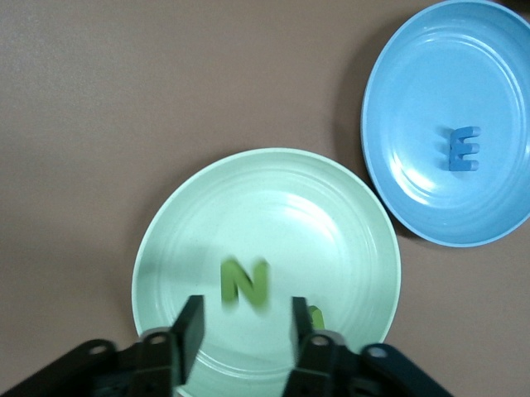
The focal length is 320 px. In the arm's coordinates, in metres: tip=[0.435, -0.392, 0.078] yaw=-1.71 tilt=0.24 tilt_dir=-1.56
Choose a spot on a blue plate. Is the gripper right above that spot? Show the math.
Blue plate: pixel (451, 72)
Spot straight below the gripper: (229, 279)
Offset right in the picture ≈ 0.193 m
Offset up in the picture ≈ 0.164 m
Picture right, in the arm's axes = (cos(yaw), sin(yaw)) = (cos(-1.71), sin(-1.71)) = (-0.139, -0.990)
Picture up, in the arm's axes = (-sin(yaw), cos(yaw)) = (0.990, -0.139)
Move = offset right × picture right + offset up × picture up = 0.193 × (-0.139, -0.990) + 0.164 × (0.990, -0.139) = (0.136, -0.214) m
New position = tip + move = (0.435, -0.392) + (0.136, -0.214) = (0.571, -0.606) m
Length of the move = √(0.136² + (-0.214)²) = 0.254 m
Lined up (within 0.02 m)? 0.254 ≥ 0.02, so no
